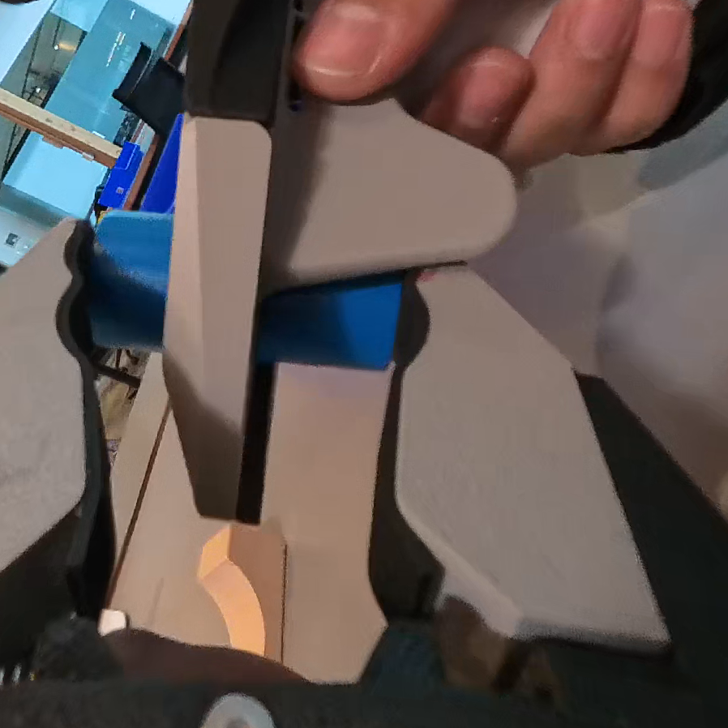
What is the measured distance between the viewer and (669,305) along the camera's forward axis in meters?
0.185

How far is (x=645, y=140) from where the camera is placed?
6.63 inches

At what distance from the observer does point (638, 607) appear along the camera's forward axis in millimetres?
72

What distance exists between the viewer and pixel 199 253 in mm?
102

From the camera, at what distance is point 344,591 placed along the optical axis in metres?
0.258

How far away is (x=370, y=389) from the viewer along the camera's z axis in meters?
0.296

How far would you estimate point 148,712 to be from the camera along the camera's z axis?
53 mm

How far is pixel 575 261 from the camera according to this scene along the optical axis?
0.717 ft

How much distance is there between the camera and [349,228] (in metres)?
0.112
